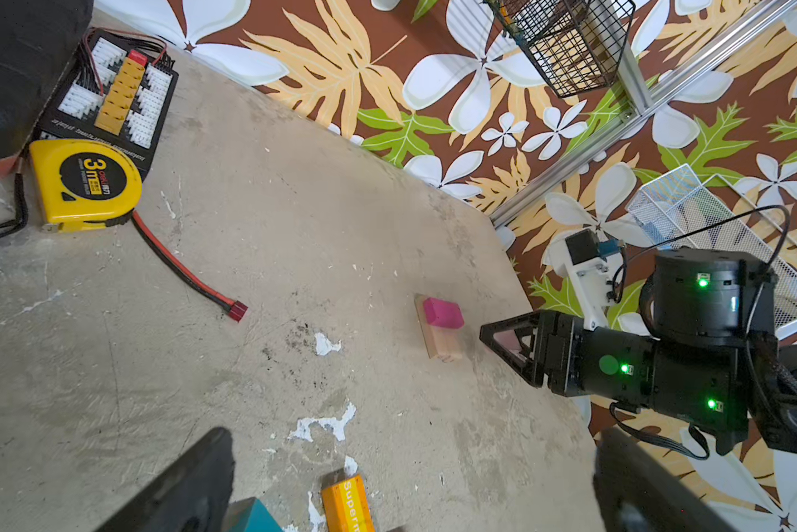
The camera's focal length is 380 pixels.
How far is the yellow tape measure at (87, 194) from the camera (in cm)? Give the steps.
Real size ≈ 5.9 cm
Opposite edges: (82, 140), (91, 230)
Size in the image = √((91 − 82)² + (230 − 140)²) = 90 px
Depth = focal length × real size / size in the image = 380 × 5.9 / 90 = 24.9 cm
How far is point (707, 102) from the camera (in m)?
0.728
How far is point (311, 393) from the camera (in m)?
0.316
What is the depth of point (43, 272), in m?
0.228
